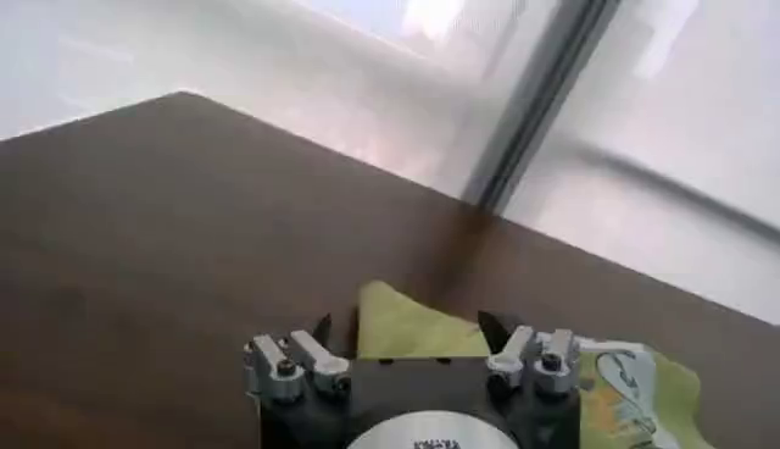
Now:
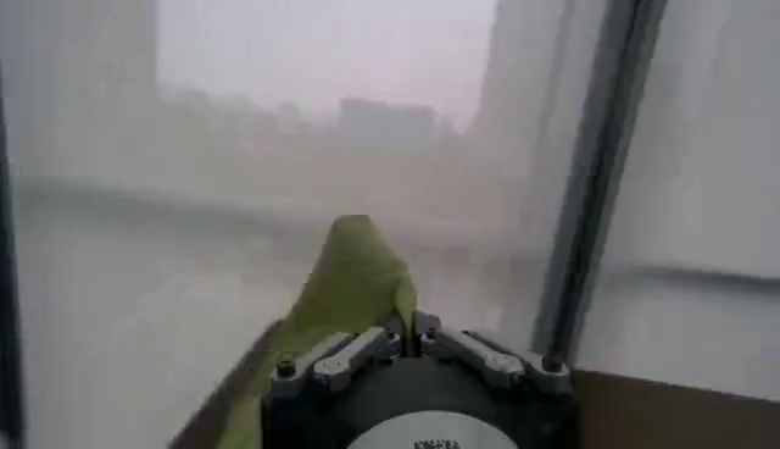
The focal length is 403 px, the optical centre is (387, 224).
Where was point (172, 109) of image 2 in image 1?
out of view
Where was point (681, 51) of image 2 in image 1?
out of view
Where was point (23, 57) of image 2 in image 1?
out of view
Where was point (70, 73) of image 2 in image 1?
out of view
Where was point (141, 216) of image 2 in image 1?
out of view
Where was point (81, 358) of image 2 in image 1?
out of view
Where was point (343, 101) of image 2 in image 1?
out of view
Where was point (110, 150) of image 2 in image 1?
out of view
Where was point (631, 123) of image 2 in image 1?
out of view
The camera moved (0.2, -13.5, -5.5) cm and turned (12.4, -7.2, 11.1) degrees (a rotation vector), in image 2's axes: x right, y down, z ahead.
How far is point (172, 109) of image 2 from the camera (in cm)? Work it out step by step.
Same point in image 1: out of view, so can't triangulate
Estimated depth: about 76.6 cm
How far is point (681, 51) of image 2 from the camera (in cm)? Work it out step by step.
Same point in image 1: out of view, so can't triangulate
Estimated depth: about 67.4 cm
